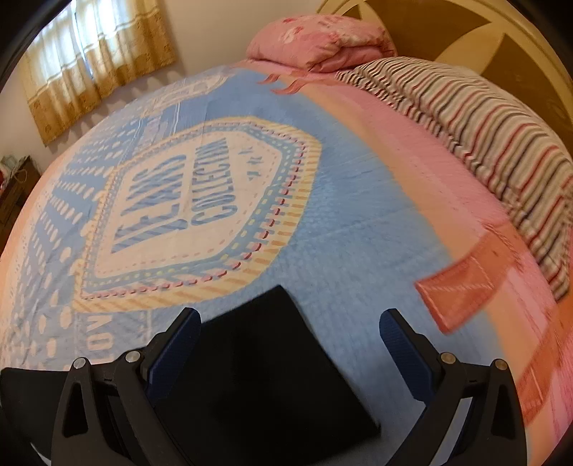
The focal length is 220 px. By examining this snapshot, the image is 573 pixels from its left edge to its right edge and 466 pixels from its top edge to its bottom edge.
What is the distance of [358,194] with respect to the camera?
0.20 m

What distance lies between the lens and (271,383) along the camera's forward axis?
0.12 metres

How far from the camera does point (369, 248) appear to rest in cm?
16.6

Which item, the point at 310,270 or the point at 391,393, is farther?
the point at 310,270

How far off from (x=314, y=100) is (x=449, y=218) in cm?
30.2

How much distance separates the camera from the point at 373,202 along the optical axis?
191mm

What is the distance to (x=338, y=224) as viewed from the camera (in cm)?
18.3

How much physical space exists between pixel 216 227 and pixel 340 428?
19.1 centimetres

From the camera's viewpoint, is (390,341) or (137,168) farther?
(137,168)

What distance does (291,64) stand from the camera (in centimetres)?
48.6

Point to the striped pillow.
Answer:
(494, 136)

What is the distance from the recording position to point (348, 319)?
13.7 centimetres

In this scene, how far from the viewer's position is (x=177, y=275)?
17.3cm

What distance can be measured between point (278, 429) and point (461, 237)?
0.21 meters

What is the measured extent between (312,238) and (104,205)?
0.32 m

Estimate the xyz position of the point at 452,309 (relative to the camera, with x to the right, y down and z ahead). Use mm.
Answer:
(120, 46, 123)

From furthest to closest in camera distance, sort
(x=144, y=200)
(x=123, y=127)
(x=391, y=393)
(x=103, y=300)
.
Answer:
(x=123, y=127)
(x=144, y=200)
(x=103, y=300)
(x=391, y=393)

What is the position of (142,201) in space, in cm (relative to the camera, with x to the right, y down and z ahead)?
(-18.9, -5.9, 23.4)
